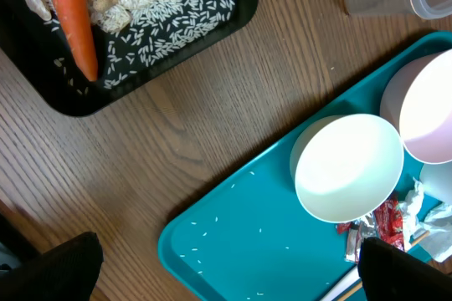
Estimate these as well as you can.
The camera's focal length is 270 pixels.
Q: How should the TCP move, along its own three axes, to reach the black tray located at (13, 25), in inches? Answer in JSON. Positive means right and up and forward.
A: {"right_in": -6.8, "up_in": 2.7, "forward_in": 6.4}
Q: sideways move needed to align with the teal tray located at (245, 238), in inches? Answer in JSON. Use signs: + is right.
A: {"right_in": 0.7}
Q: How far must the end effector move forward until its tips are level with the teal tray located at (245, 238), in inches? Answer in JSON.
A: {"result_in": 7.1}
